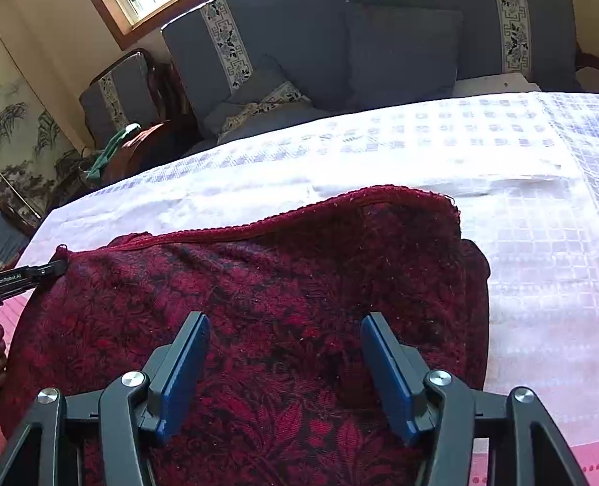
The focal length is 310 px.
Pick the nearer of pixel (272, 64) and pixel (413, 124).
Looks like pixel (413, 124).
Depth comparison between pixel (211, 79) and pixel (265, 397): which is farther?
pixel (211, 79)
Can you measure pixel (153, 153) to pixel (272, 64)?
53cm or so.
